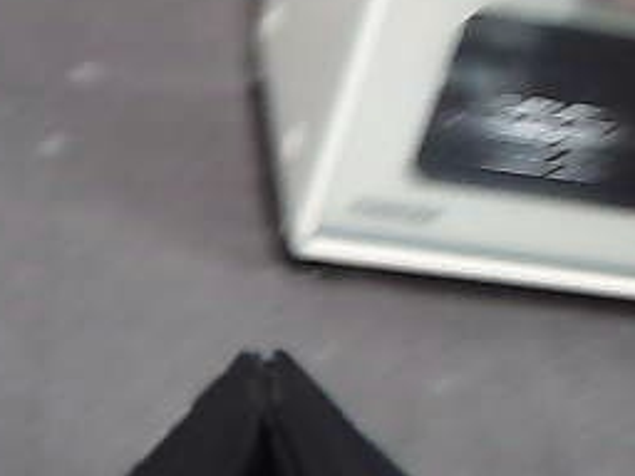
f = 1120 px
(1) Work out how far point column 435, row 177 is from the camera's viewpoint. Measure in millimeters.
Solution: 494 millimeters
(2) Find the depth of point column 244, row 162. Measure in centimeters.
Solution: 60.3 centimeters
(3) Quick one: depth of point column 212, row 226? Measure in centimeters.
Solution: 55.0 centimeters
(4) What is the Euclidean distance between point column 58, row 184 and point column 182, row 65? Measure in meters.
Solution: 0.151 meters
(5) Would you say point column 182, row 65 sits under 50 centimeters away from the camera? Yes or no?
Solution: no
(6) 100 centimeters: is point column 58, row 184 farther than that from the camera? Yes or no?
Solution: no
